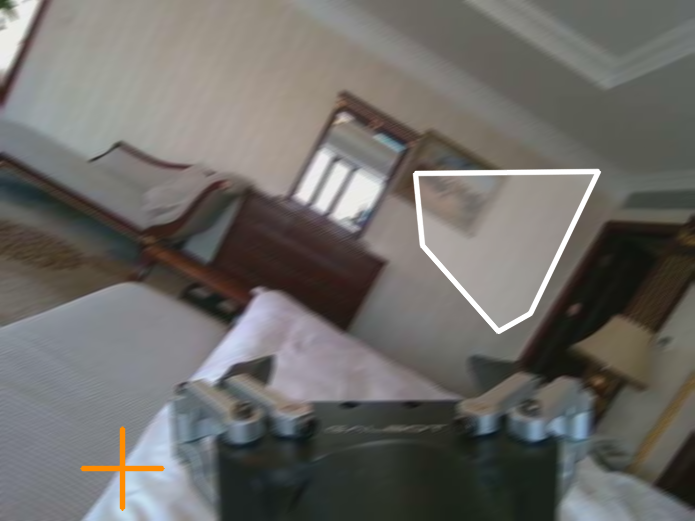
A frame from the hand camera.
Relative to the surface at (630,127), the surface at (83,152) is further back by 0.59 metres.
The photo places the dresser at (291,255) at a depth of 3.20 metres.
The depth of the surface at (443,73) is 3.51 metres.
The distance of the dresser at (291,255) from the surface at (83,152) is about 1.99 metres.
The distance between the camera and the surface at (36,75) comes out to 3.41 metres.
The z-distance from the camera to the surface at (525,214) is 3.71 metres.
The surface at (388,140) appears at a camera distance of 3.54 metres.
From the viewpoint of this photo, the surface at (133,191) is 3.21 metres away.
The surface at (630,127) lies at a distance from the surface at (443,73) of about 1.45 metres.
